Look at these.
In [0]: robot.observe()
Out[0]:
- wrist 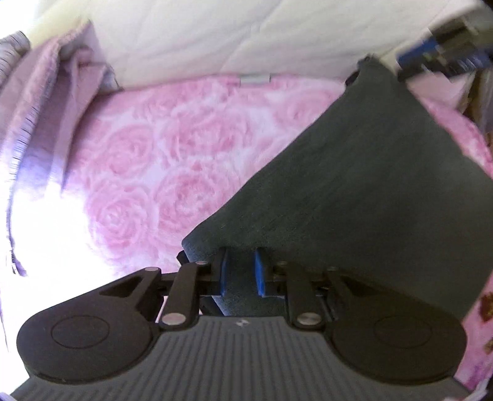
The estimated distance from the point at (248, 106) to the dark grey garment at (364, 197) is twenty-three centimetres.
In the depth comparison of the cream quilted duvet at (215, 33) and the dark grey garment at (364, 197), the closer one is the dark grey garment.
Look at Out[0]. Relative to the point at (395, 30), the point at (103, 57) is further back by eleven centimetres.
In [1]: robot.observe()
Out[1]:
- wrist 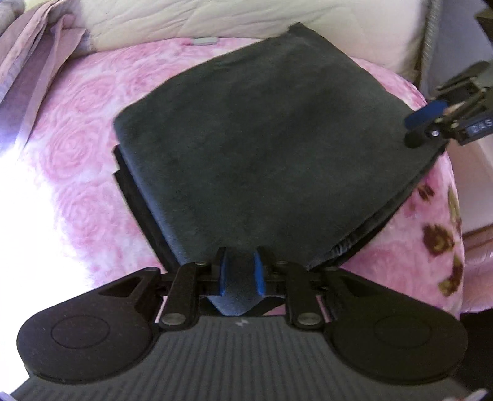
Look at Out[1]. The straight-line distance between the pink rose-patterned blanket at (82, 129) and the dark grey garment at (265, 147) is thirty centimetres.
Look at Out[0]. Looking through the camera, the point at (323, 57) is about thirty-one centimetres away.
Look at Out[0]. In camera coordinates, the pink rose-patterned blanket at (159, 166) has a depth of thirty centimetres.
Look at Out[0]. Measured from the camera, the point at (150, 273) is nine centimetres away.
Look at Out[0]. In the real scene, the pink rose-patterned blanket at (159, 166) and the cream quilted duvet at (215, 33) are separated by twenty-four centimetres, point to point.
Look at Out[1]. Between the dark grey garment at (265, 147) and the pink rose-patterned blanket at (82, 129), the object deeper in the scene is the pink rose-patterned blanket.
